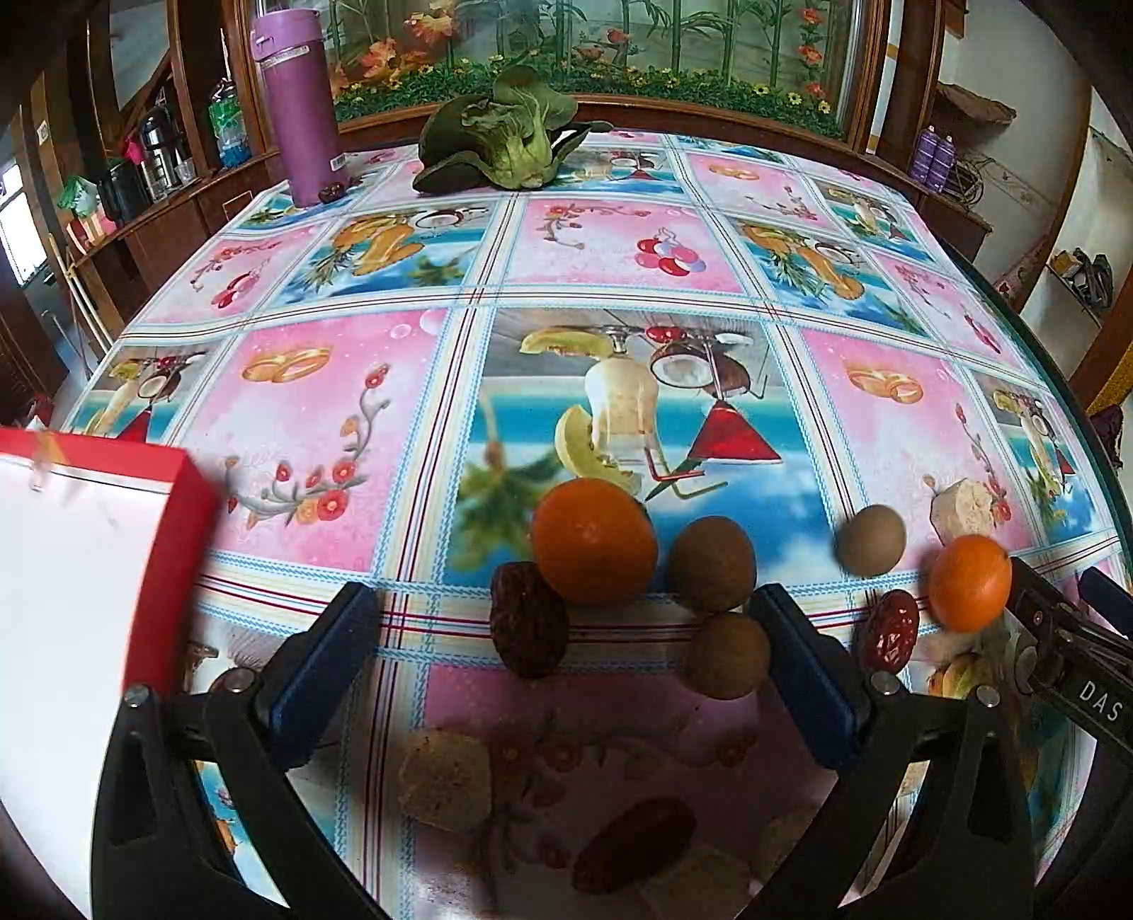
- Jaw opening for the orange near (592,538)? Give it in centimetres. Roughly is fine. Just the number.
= 3
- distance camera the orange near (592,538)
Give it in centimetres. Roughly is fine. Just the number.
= 9
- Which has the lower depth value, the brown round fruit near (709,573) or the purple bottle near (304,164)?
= brown round fruit
